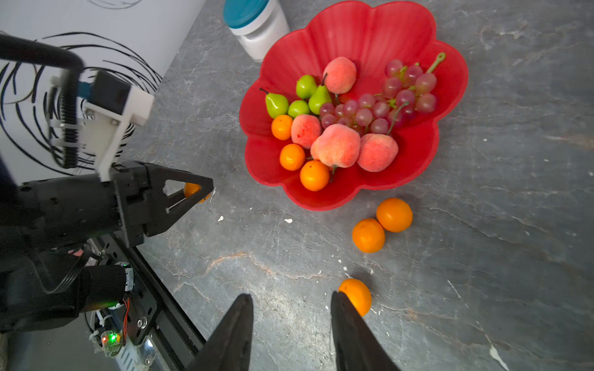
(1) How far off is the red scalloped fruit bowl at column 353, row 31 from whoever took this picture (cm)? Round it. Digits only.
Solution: 27
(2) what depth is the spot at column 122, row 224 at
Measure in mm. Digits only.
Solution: 184
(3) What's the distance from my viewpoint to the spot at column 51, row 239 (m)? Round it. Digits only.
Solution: 0.17
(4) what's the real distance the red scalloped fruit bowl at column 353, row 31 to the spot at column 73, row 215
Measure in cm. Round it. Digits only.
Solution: 35
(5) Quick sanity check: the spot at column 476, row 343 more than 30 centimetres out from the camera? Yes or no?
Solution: no
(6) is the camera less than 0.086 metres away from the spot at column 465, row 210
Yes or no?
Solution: no
